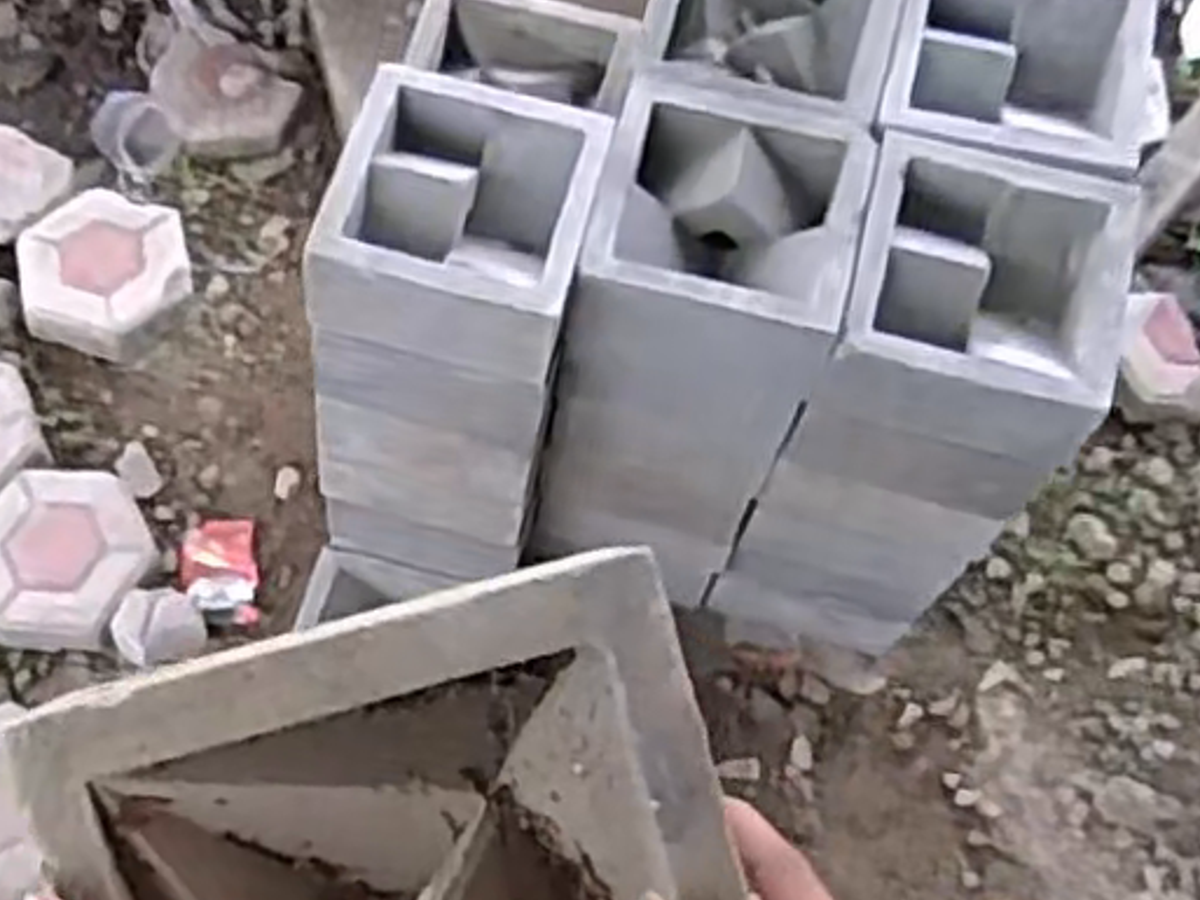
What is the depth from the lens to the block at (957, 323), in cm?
114.3
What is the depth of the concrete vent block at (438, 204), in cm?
115.2
